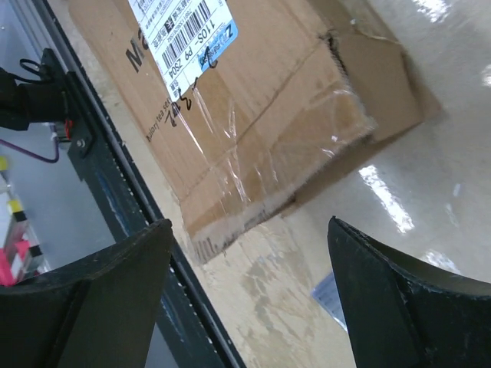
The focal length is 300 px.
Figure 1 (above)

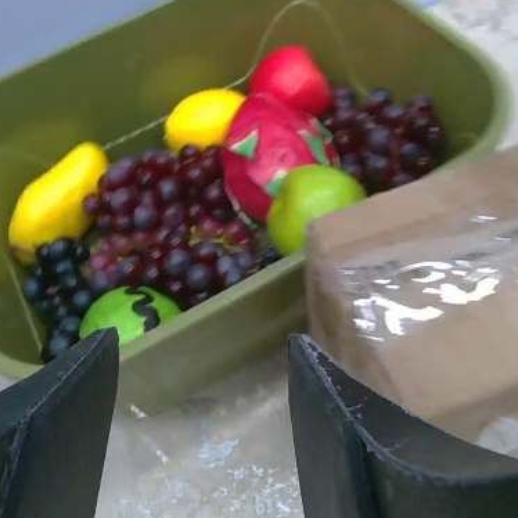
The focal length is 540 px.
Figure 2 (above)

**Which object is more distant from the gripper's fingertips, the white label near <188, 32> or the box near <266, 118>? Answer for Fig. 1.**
white label

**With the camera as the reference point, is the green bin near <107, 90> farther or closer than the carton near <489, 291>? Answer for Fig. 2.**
farther

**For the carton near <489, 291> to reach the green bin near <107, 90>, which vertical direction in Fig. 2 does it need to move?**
up

